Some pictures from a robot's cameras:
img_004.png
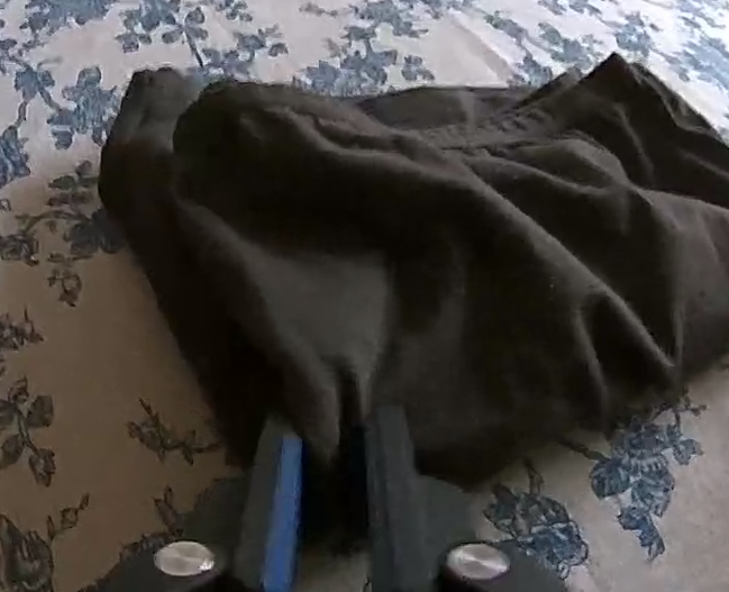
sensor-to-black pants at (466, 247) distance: 159 mm
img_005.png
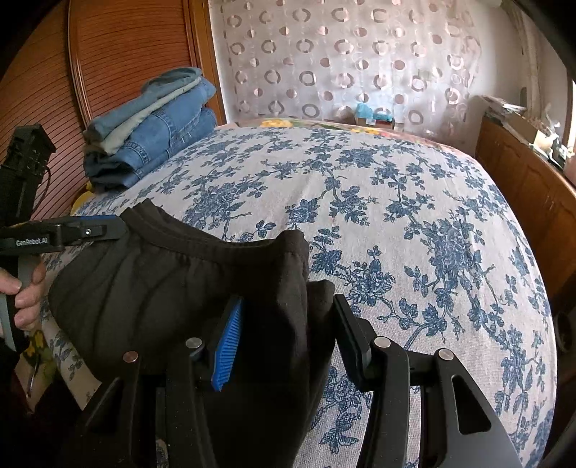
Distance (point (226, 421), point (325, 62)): 2071 mm
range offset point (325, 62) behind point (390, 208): 1144 mm
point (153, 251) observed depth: 169 mm
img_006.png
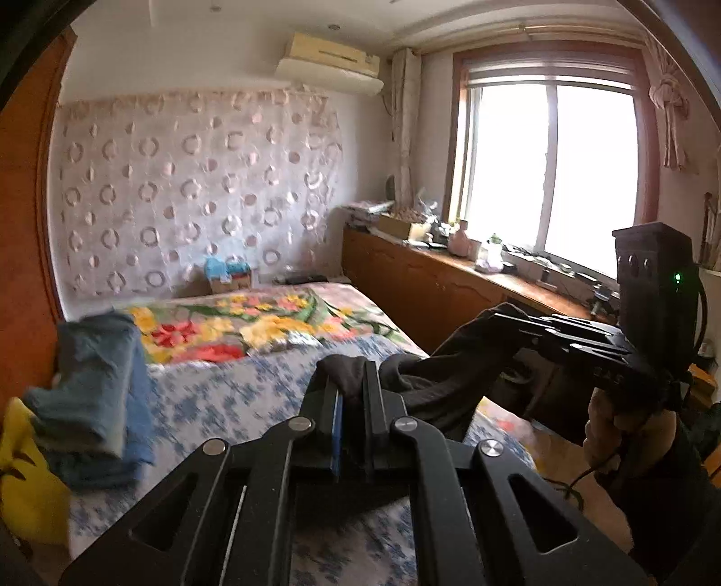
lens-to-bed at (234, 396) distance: 415 mm
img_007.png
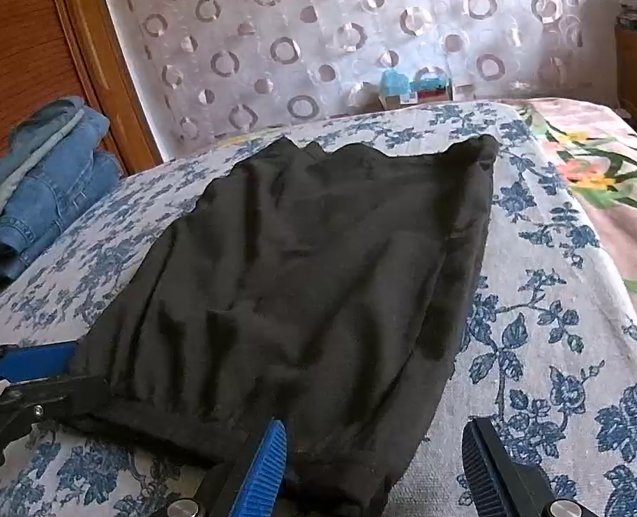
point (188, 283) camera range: 241 mm
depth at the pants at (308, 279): 217 mm
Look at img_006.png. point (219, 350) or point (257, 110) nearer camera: Point (219, 350)
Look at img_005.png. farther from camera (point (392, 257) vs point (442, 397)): Point (392, 257)
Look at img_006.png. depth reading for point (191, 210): 1600 mm
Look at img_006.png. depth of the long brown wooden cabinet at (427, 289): 1702 mm
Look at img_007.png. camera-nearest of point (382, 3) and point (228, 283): Point (228, 283)
